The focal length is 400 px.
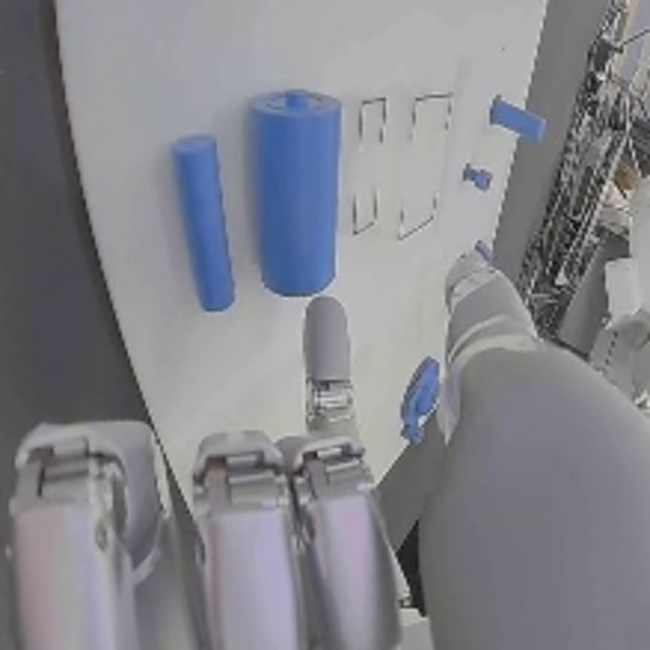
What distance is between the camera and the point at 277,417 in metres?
0.225

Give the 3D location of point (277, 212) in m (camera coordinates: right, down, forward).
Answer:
(-0.018, -0.033, 0.148)

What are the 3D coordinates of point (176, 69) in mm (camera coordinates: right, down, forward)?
(-49, -64, 118)

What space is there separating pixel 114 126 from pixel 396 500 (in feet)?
1.579

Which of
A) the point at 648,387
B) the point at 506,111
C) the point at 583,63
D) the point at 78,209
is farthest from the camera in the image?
the point at 583,63

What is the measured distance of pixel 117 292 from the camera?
13.1 centimetres

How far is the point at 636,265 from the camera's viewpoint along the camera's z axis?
33.3 cm

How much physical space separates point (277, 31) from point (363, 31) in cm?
4.8

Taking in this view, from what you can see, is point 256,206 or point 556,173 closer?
point 256,206

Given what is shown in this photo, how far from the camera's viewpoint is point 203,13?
116 mm

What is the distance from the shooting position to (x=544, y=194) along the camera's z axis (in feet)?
1.878

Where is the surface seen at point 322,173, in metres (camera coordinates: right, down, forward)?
(-0.002, -0.043, 0.143)

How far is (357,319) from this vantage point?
0.255 m

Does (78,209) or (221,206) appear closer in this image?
(78,209)

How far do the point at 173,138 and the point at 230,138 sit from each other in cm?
2.2

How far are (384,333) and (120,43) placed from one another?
228mm

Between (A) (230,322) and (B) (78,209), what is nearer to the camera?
(B) (78,209)

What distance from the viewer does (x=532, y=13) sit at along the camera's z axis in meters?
0.288

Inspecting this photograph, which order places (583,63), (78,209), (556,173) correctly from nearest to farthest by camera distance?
(78,209), (583,63), (556,173)

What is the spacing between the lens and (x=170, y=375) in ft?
0.524

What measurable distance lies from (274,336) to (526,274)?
63.5 centimetres

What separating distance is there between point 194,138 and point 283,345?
0.100 meters

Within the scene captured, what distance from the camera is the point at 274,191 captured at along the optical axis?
14.4 cm
